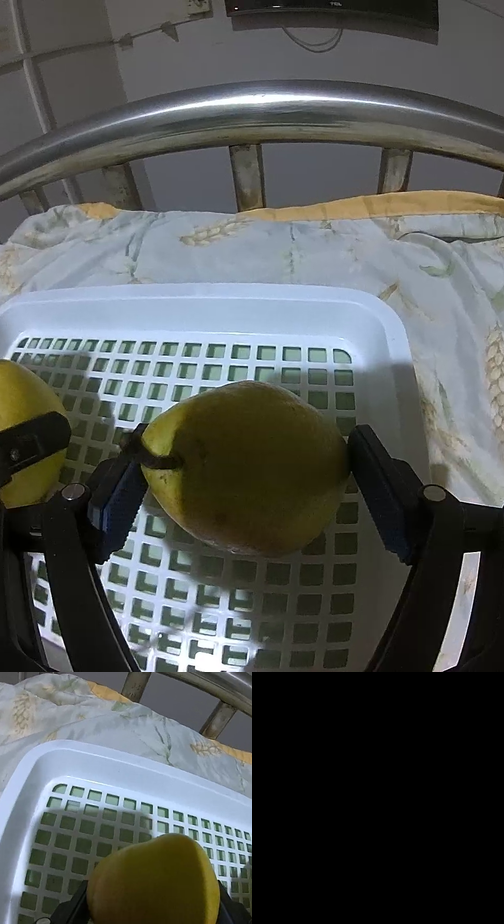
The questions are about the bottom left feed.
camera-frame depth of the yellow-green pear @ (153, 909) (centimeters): 6.1
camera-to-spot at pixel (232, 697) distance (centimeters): 22.6
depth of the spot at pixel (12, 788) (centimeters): 12.8
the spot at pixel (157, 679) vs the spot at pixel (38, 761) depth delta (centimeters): 9.5
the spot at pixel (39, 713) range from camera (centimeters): 20.0
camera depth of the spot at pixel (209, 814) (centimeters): 19.1
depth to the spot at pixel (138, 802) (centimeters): 17.5
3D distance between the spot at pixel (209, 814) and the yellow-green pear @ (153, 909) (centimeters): 15.2
